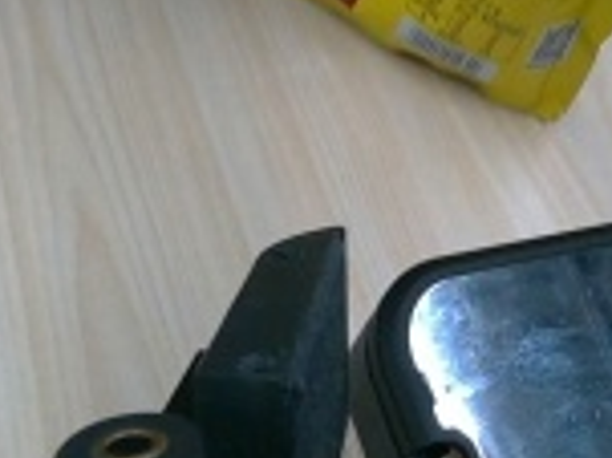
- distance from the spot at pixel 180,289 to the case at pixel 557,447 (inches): 4.7
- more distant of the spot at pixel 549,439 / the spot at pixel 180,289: spot at pixel 180,289
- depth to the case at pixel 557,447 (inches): 5.7
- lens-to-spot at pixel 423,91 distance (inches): 11.5
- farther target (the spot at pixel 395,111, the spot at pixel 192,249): spot at pixel 395,111
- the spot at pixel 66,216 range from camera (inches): 9.3
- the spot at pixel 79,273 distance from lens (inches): 9.0
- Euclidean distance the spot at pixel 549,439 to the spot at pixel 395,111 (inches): 6.3
